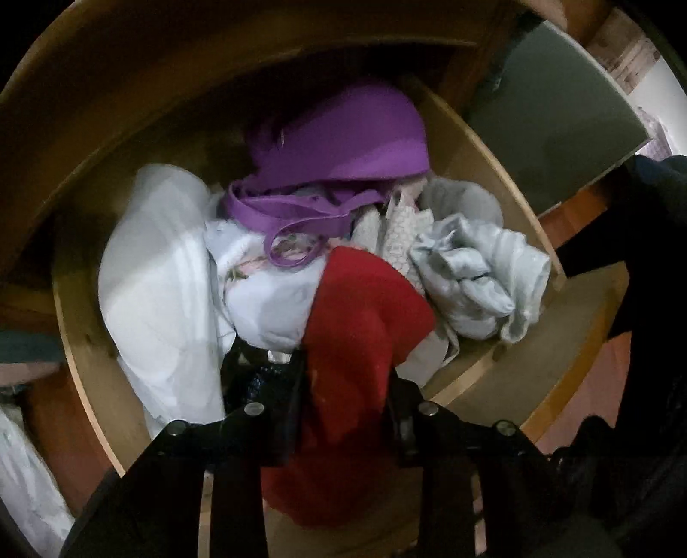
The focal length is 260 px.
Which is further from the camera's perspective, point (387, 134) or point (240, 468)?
point (387, 134)

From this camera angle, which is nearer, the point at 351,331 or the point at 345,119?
the point at 351,331

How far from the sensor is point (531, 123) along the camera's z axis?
0.206 metres

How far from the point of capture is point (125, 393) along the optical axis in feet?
0.494

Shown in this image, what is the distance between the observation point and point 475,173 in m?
0.183

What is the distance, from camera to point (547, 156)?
21.3cm

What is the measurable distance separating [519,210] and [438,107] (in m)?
0.106

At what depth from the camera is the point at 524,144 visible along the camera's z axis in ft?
0.770

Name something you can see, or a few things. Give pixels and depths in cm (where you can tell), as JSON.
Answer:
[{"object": "white garment", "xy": [154, 274]}, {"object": "red garment", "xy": [365, 308], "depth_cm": 10.8}, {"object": "purple bra", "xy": [343, 137], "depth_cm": 13.9}]

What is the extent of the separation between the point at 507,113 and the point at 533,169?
3.13 inches

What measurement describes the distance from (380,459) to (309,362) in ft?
0.164

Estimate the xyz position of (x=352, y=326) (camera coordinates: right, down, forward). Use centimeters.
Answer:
(0.4, 1.4, 10.4)

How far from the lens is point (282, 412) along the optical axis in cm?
7.7

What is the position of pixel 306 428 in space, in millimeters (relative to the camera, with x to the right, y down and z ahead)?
(-14, 55, 96)

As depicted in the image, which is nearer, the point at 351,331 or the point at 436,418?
the point at 436,418

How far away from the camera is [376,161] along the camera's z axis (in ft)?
0.453

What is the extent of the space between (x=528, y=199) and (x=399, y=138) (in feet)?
0.844

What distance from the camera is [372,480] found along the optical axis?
0.089 m
